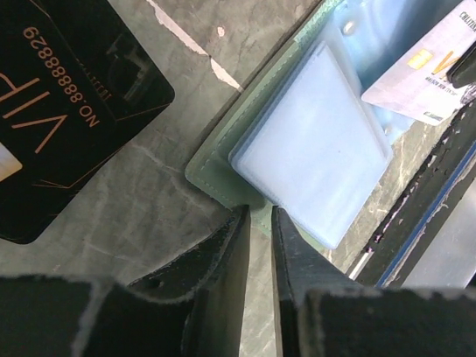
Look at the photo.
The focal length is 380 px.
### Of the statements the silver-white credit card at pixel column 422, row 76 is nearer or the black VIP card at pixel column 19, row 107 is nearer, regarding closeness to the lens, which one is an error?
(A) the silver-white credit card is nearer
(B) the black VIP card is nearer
(A) the silver-white credit card is nearer

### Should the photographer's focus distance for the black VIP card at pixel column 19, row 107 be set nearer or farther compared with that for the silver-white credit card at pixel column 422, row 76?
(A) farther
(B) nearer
(B) nearer

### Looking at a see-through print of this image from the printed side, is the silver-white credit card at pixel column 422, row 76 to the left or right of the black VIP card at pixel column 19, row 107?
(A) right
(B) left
(A) right

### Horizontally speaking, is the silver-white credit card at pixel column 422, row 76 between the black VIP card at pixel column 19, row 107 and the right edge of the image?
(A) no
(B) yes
(B) yes

